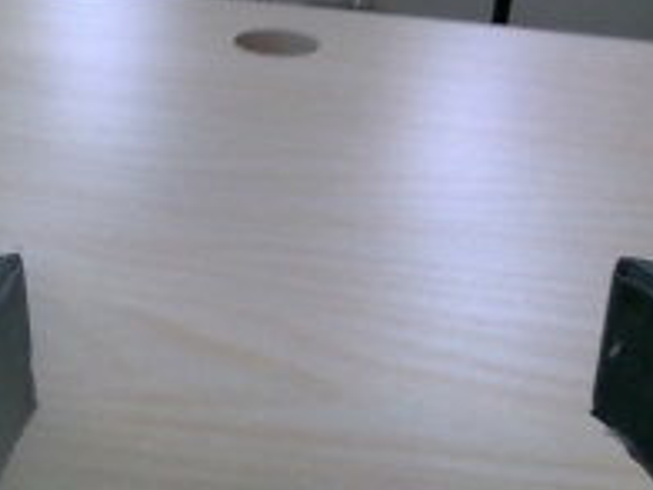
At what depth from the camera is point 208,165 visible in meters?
0.30

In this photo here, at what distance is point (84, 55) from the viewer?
1.371ft

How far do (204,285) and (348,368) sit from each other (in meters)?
0.06

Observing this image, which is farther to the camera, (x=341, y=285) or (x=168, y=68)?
(x=168, y=68)

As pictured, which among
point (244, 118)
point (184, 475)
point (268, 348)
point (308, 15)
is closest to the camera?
point (184, 475)

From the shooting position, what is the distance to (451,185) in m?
0.31

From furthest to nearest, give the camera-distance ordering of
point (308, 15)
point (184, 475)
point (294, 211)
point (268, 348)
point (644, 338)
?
point (308, 15) > point (294, 211) > point (268, 348) > point (184, 475) > point (644, 338)

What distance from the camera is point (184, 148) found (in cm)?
31.6

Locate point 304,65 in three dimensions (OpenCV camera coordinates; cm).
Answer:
(-1.4, -10.7, 43.4)

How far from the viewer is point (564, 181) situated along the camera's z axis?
32.4 centimetres

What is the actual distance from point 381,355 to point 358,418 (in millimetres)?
27

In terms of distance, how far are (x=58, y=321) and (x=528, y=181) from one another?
20.6cm

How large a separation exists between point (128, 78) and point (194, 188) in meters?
0.14

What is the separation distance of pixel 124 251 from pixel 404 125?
0.567 feet

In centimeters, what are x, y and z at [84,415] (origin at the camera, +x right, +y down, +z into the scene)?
(-5.9, 4.1, 17.1)

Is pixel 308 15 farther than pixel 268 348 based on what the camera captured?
Yes

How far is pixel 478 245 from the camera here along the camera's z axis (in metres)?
0.27

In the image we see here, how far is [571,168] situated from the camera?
1.114 ft

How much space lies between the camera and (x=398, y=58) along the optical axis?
465 mm

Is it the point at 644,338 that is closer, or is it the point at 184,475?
the point at 644,338

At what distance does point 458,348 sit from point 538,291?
4.8cm

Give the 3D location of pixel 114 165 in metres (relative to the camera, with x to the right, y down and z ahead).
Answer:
(-0.089, -0.034, 0.297)

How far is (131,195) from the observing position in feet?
0.90
